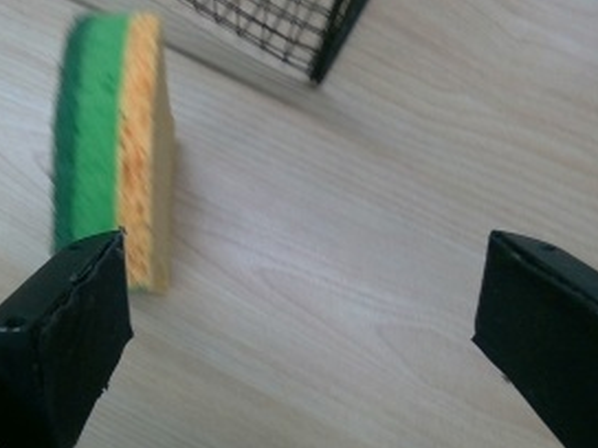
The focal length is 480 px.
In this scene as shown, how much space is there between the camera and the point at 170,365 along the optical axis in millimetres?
202

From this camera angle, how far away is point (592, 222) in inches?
9.73

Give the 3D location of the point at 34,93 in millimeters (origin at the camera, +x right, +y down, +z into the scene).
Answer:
(-128, -63, 221)

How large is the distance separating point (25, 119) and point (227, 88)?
9.8 centimetres

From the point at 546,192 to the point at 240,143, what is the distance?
15.4cm

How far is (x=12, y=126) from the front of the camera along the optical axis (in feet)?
0.71

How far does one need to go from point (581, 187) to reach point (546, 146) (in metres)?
0.03

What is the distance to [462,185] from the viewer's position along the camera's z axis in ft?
0.79

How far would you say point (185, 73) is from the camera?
0.773 ft

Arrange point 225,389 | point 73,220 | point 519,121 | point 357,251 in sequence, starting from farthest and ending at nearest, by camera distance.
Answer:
1. point 519,121
2. point 357,251
3. point 225,389
4. point 73,220

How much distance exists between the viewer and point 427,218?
0.23 meters

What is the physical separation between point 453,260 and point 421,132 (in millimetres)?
66

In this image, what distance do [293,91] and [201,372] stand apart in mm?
142

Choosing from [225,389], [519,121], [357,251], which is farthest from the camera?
[519,121]

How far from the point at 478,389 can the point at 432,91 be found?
14.7cm

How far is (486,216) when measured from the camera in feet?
0.79

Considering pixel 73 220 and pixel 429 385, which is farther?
pixel 429 385

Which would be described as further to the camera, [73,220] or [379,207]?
[379,207]

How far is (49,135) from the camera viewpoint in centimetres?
21.8

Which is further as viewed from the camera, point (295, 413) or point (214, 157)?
point (214, 157)

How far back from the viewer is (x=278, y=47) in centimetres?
24.6

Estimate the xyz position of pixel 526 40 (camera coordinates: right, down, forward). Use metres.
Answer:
(0.123, -0.100, 0.268)

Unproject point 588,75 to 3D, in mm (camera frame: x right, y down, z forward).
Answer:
(155, -80, 268)
